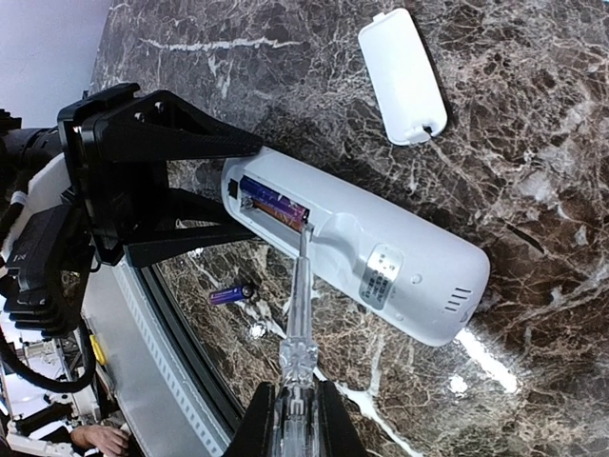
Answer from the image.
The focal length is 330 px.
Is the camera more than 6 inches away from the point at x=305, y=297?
No
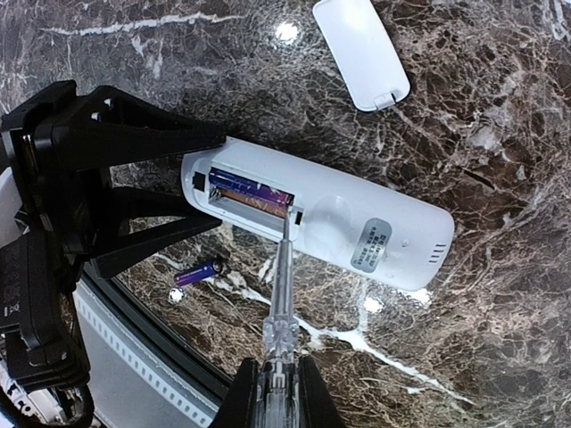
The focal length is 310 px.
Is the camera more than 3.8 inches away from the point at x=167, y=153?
Yes
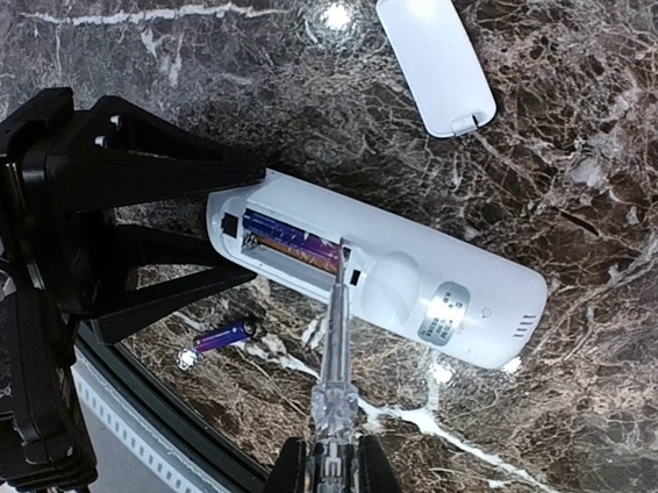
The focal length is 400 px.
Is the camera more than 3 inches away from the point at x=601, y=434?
Yes
